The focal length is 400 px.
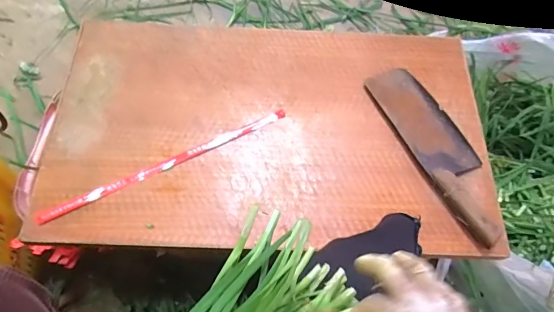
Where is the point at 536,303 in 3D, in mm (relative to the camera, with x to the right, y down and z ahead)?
(355, 202, 551)

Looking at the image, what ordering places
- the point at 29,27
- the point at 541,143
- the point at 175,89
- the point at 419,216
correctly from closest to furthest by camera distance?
the point at 419,216 < the point at 175,89 < the point at 541,143 < the point at 29,27

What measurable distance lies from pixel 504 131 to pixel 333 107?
427mm

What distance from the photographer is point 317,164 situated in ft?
1.813

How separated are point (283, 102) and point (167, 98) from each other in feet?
0.544

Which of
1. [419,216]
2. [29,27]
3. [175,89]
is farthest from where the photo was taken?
[29,27]

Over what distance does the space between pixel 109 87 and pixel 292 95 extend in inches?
10.42

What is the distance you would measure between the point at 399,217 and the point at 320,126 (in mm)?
170

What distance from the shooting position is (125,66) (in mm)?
591

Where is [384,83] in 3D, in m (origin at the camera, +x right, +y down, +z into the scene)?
(0.163, -0.110, 0.611)

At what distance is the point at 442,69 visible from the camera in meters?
0.629

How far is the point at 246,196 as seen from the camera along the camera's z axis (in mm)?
523

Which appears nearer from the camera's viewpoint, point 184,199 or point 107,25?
point 184,199

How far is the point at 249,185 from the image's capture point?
1.740ft

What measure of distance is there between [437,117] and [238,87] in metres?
0.295

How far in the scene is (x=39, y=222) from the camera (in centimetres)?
49.4

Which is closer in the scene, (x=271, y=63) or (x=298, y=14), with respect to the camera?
(x=271, y=63)

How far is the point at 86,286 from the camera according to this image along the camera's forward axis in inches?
30.23

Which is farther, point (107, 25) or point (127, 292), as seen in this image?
point (127, 292)

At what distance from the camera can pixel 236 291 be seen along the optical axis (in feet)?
1.027

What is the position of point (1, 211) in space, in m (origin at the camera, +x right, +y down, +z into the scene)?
(-0.419, 0.085, 0.612)

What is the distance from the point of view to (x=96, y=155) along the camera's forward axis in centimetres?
53.5

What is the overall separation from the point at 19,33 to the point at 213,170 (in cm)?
78.8
